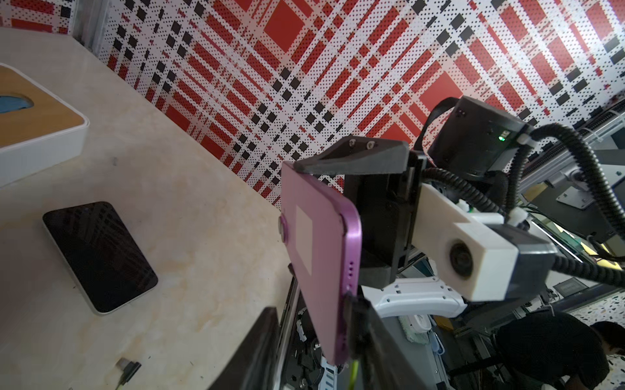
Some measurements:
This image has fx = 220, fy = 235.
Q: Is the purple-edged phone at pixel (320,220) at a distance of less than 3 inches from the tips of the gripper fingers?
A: yes
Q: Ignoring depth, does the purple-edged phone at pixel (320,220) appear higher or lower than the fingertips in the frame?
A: higher
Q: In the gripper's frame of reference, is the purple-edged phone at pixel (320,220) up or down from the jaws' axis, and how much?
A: up by 1.2 inches
